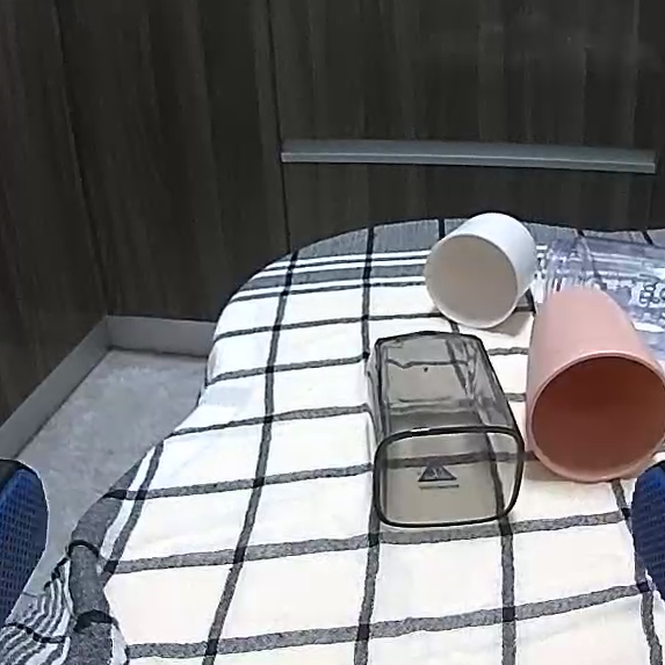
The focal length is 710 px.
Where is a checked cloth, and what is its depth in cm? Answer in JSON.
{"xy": [464, 637], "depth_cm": 25.7}
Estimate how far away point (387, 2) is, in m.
1.022
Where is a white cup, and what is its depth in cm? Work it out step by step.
Location: (482, 269)
Endpoints: (431, 298), (536, 245)
Size in pixels = sqrt((536 - 431)^2 + (298 - 245)^2) = 118 px
Physical size ≈ 8.2 cm
Depth = focal length * physical size / size in pixels = 710 * 8.2 / 118 = 49.3 cm
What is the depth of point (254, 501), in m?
0.340
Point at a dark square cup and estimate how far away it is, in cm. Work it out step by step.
Location: (441, 434)
Endpoints: (372, 433), (517, 424)
Size in pixels = sqrt((517 - 372)^2 + (433 - 424)^2) = 145 px
Physical size ≈ 7.7 cm
Depth = focal length * physical size / size in pixels = 710 * 7.7 / 145 = 37.7 cm
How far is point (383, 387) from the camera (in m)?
0.402
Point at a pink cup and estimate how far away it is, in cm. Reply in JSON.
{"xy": [598, 388], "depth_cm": 35.0}
